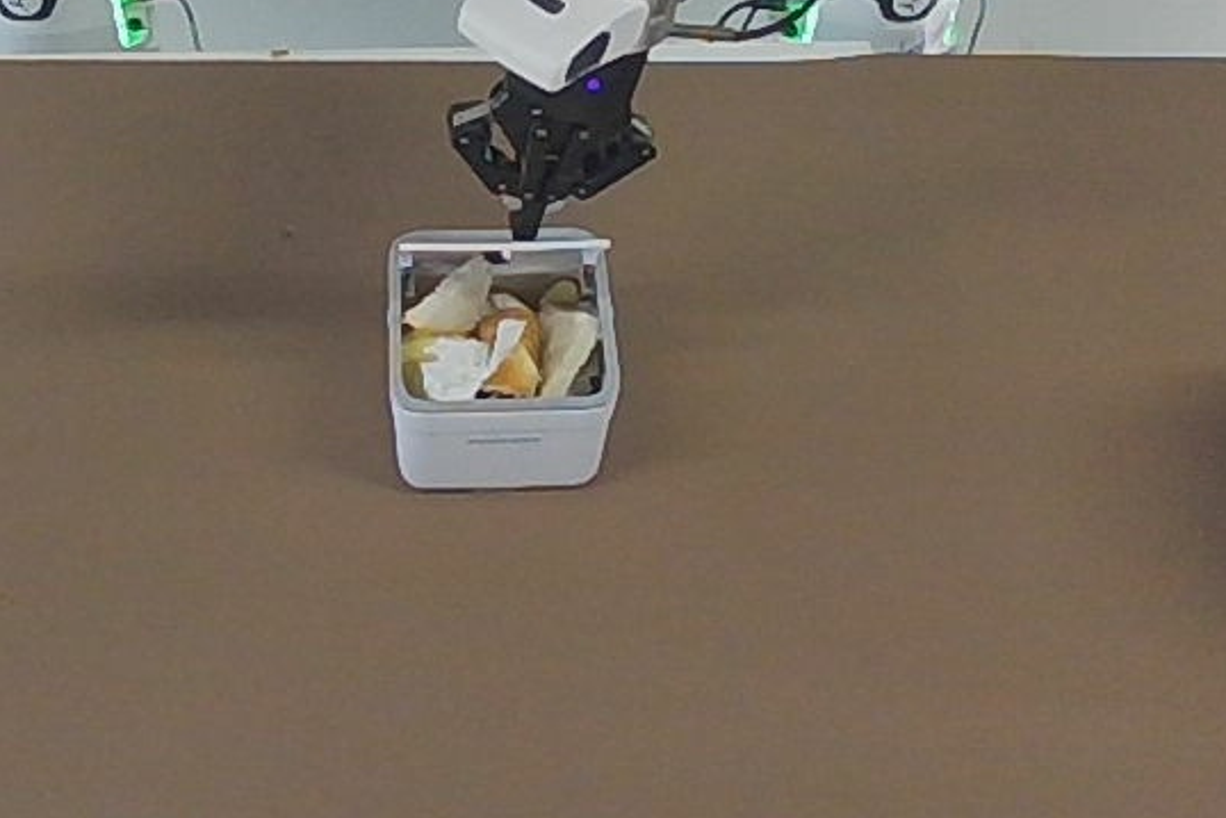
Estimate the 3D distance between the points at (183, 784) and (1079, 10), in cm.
178.5
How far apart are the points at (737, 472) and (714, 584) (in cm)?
9.2
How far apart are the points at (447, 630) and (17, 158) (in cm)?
55.5
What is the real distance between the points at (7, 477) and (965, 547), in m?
0.673
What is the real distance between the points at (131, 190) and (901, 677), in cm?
69.8
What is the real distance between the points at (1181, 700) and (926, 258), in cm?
37.7
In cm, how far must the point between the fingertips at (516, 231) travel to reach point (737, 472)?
25.9
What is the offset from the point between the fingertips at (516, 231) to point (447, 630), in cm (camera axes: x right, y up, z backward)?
-4.4, -26.3, -3.6
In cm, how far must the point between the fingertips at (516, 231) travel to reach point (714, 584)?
28.0
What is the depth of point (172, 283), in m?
1.097
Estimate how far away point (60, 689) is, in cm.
90.1
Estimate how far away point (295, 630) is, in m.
0.927
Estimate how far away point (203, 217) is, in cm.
113.6
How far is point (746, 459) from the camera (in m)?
1.015
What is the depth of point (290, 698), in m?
0.901
